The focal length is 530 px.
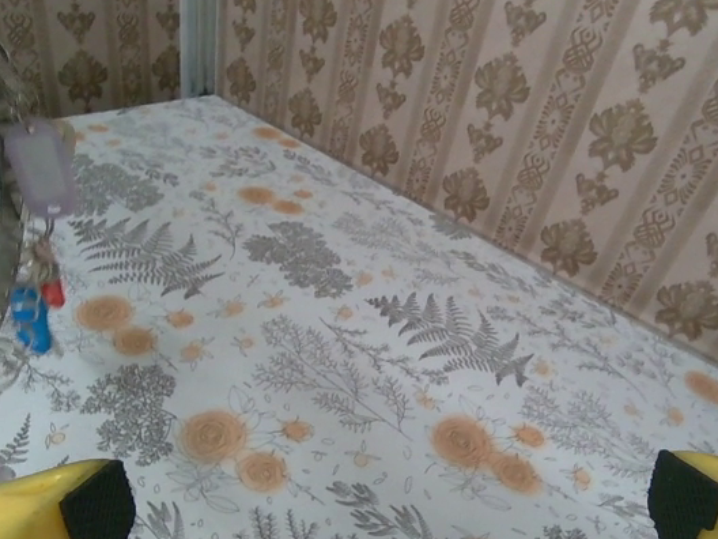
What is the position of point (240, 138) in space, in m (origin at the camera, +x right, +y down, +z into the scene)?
(-0.160, -0.177, 0.727)

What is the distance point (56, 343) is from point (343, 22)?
51.9 centimetres

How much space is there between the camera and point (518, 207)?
0.624m

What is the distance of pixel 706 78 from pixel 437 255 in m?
0.299

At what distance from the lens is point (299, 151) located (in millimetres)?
725

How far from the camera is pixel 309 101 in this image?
77.7 centimetres

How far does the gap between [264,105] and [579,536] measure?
2.380 ft

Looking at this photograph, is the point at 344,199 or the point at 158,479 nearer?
the point at 158,479

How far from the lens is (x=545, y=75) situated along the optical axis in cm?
55.2

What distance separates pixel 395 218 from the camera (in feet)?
2.049

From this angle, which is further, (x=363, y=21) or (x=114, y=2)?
(x=114, y=2)

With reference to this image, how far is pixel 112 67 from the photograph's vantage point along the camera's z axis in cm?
78.3

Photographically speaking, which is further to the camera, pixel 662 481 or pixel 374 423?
pixel 374 423

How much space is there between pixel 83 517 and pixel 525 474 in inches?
13.45

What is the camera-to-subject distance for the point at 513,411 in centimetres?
41.1

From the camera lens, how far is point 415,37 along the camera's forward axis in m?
0.634

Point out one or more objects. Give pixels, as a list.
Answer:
- keyring (42, 170)

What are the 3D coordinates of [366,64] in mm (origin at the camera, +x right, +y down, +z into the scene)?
(10, -265, 691)
